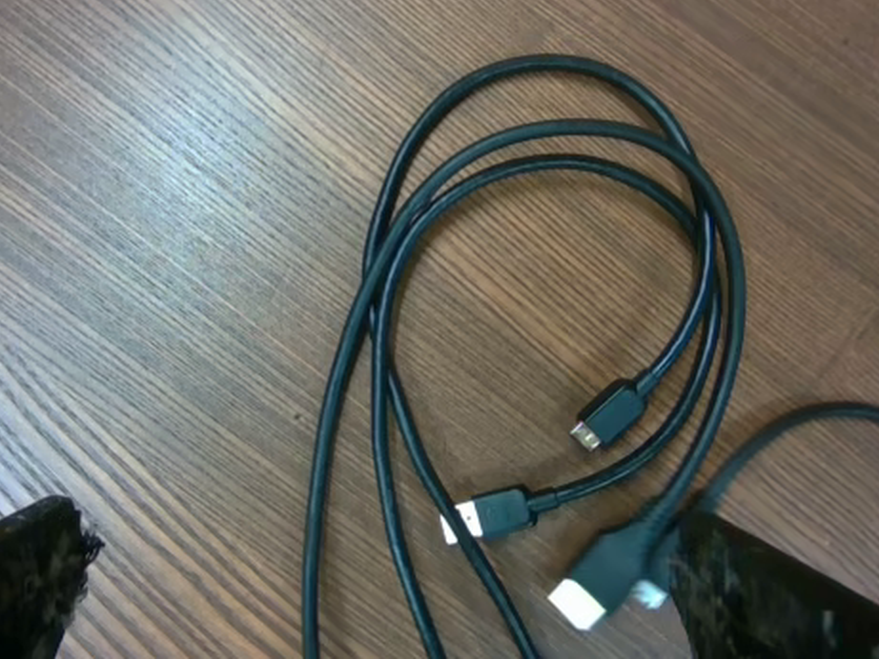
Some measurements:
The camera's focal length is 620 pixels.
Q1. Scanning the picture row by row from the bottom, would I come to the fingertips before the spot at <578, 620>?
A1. No.

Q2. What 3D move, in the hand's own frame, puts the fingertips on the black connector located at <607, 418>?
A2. Right: 77 mm / down: 53 mm / forward: 106 mm.

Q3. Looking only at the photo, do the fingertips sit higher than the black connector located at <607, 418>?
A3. No.

